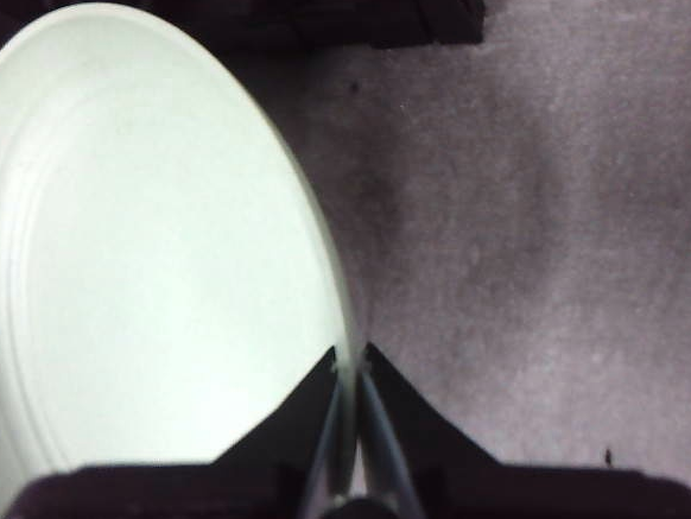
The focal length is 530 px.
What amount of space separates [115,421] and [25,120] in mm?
108

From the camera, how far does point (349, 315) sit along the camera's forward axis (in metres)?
0.115

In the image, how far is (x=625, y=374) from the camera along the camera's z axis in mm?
179

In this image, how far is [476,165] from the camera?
200mm

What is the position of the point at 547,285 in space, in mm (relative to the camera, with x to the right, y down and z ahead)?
(72, 9, 189)

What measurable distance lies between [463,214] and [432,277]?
27mm

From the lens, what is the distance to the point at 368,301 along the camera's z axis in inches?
8.60

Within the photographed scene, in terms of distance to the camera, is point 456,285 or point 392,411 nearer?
point 392,411

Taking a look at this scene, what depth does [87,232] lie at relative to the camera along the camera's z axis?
0.189 metres

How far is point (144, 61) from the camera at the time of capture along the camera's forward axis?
0.151 m

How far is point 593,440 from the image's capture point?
0.183 m

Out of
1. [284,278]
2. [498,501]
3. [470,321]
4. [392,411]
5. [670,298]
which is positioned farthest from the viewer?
[470,321]

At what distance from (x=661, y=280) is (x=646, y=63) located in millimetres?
72

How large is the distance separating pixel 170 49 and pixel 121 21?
16mm

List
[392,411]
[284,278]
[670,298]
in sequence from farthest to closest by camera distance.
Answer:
[670,298] → [284,278] → [392,411]

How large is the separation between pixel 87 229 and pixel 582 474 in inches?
7.03

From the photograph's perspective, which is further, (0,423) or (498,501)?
(0,423)

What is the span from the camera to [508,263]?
19.5 cm

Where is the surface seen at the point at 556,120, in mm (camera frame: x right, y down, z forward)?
(74, -49, 188)

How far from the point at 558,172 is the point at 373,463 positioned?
13.0cm

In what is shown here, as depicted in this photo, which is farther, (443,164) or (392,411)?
(443,164)

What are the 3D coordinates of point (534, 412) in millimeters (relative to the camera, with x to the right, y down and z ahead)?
(68, 55, 191)

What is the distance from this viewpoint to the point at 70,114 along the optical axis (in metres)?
0.178
